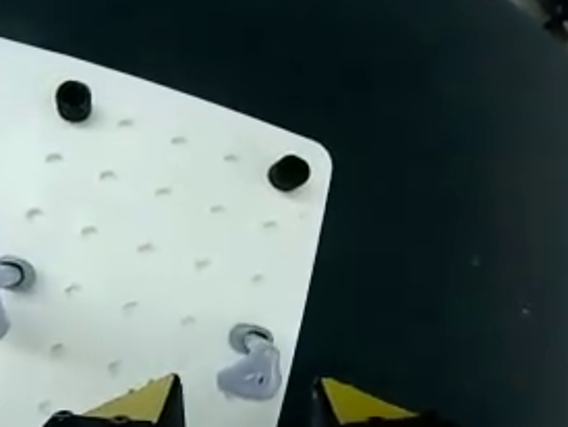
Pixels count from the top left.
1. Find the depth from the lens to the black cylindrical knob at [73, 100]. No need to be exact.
5 inches
